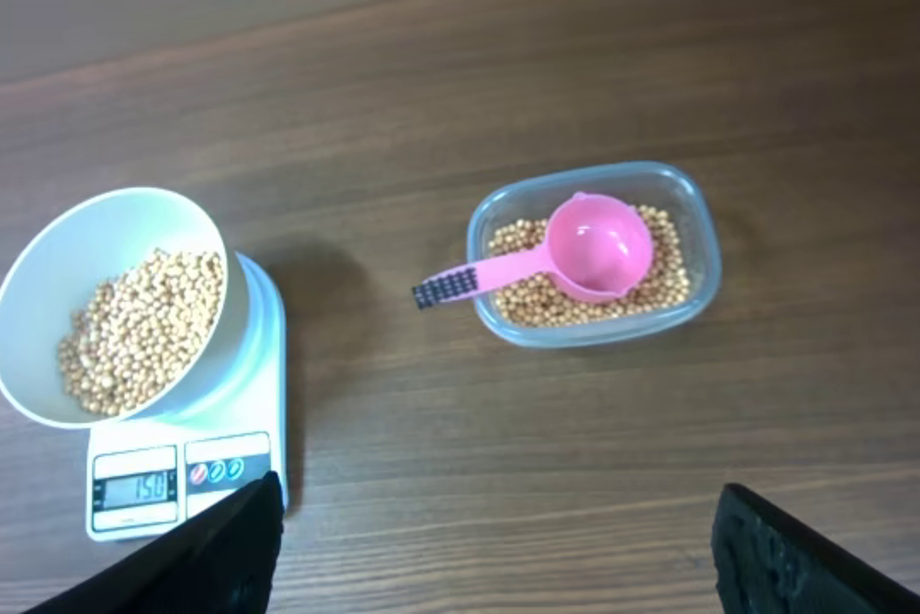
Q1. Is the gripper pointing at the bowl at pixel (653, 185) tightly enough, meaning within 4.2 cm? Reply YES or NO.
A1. NO

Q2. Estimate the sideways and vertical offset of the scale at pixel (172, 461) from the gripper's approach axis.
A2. 24.2 cm left, then 20.0 cm down

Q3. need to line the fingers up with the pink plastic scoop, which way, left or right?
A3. right

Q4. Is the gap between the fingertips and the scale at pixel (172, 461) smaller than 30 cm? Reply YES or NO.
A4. NO

